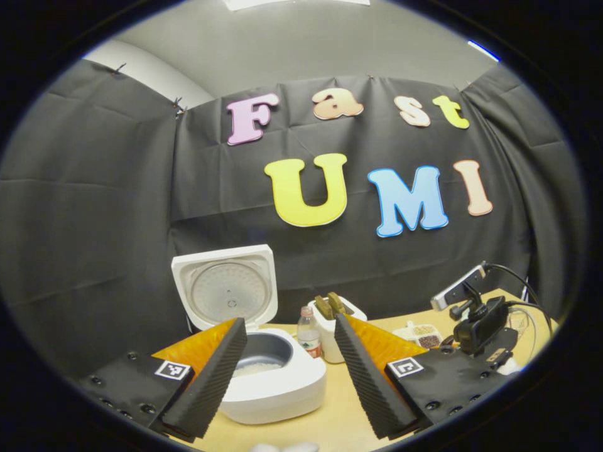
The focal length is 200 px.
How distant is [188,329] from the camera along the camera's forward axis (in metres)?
0.763

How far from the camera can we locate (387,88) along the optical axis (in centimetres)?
80.8

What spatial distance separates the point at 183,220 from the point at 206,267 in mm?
617

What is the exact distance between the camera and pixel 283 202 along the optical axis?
851 mm

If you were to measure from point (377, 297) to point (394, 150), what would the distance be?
2.500 ft

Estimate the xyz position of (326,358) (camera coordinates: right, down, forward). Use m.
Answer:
(0.088, 0.467, 0.491)

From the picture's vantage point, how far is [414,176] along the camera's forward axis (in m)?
0.794

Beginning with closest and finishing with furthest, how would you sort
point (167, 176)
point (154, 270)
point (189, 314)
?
1. point (189, 314)
2. point (154, 270)
3. point (167, 176)

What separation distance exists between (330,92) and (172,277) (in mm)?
1348

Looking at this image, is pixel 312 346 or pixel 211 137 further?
pixel 211 137

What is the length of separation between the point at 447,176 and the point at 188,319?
153.0cm

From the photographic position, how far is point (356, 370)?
8.0 centimetres

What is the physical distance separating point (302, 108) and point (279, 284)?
0.973 meters

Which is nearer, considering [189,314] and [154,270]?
[189,314]

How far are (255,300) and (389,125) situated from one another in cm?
102.4

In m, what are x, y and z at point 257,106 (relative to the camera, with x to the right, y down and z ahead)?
(-0.230, -0.751, 0.901)

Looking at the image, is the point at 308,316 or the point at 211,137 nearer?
the point at 308,316

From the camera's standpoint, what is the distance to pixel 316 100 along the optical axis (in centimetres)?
85.5

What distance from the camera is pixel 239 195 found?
871 millimetres

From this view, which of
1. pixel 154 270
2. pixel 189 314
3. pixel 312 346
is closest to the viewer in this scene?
pixel 189 314

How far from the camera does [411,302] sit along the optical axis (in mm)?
776

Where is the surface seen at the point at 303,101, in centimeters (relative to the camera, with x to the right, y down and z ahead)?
(2.5, -74.1, 86.1)

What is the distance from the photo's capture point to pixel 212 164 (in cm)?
89.0
